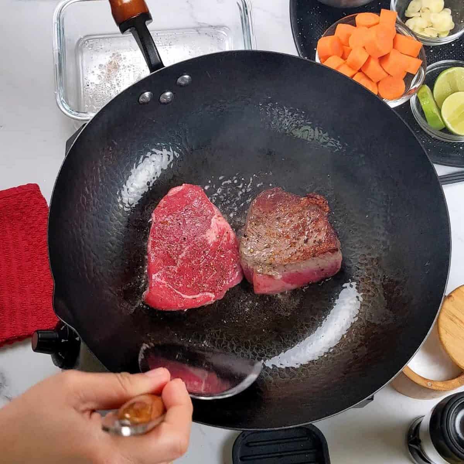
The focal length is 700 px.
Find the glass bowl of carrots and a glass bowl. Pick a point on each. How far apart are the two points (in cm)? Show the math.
Glass bowl of carrots: pixel (376, 55), depth ≈ 67.0 cm
Glass bowl: pixel (408, 78), depth ≈ 69.1 cm
Offset in the image plane ≈ 4.1 cm
Depth offset = 69.1 - 67.0 = 2.1 cm
Straight-line distance = √(offset in the image plane² + depth offset²) = √(4.1² + 2.1²) = 4.6 cm
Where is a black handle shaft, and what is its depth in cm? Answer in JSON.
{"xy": [143, 39], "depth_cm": 58.0}
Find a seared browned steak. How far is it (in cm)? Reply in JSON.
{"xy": [288, 242], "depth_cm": 63.0}
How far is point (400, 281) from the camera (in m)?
0.617
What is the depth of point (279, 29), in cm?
73.1
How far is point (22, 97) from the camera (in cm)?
70.8
